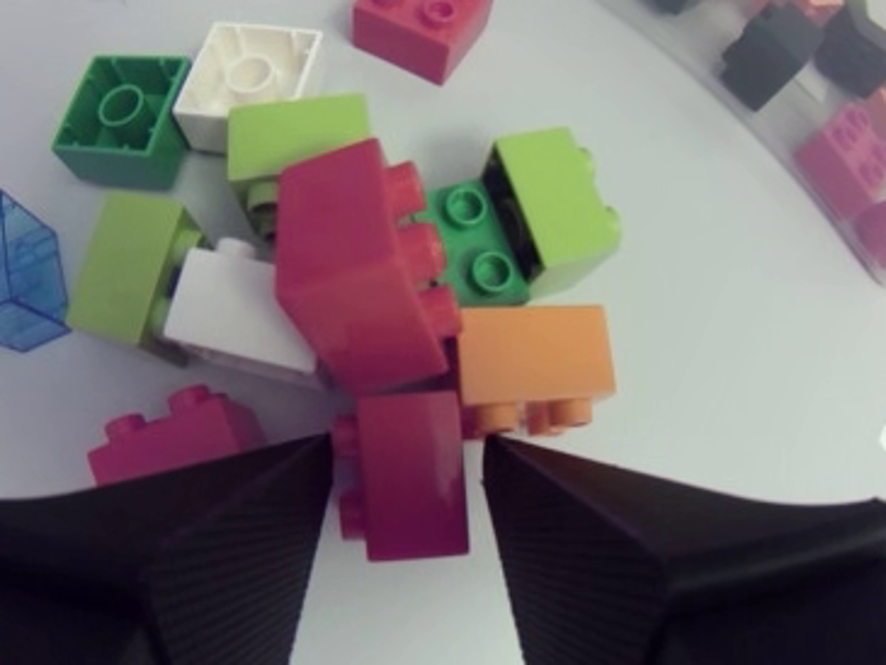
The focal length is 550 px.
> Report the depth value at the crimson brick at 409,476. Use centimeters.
approx. 9.4 cm
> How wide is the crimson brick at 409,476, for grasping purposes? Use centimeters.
approx. 1.8 cm
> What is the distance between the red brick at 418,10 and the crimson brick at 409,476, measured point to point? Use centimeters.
approx. 12.2 cm
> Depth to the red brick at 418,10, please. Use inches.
approx. 5.5 in
